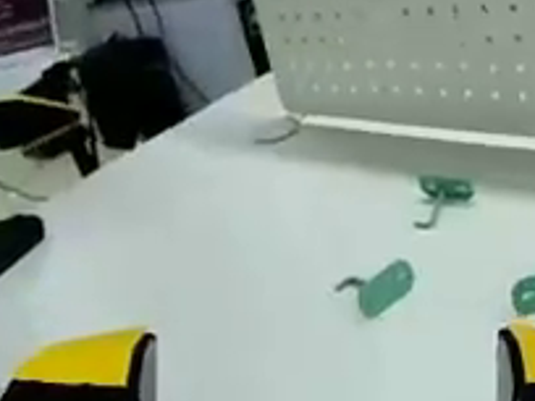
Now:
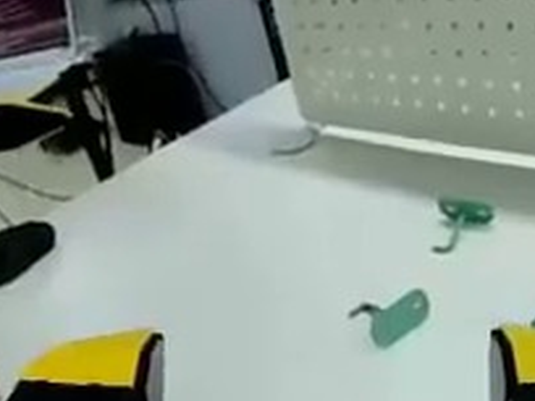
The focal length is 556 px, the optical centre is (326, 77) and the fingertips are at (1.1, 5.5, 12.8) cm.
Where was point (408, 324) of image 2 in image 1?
[393, 295]
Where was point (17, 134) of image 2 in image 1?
[10, 130]
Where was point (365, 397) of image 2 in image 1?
[353, 371]
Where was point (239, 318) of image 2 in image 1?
[227, 299]
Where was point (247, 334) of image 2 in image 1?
[236, 314]
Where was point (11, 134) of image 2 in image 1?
[6, 129]
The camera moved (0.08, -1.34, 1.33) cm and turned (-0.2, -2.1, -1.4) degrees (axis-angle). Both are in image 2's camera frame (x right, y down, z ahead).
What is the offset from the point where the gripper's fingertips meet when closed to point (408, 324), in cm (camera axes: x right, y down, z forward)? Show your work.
In image 1: (393, 295)
Lens distortion: too large to triangulate
Estimated depth ≈ 31.0 cm
Right of the camera ≈ 4.9 cm
Down from the camera ≈ 15.0 cm
From the fingertips = (right, down, depth) - fingertips = (4.9, 15.0, 31.0) - (1.1, 5.5, 12.8) = (3.8, 9.5, 18.2) cm
Between the fingers? no
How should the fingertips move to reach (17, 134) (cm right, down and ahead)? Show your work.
In image 1: (10, 130)
Lens distortion: too large to triangulate
Estimated depth ≈ 24.4 cm
Right of the camera ≈ -15.4 cm
Down from the camera ≈ 2.9 cm
From the fingertips = (right, down, depth) - fingertips = (-15.4, 2.9, 24.4) - (1.1, 5.5, 12.8) = (-16.5, -2.6, 11.6) cm
Between the fingers? no
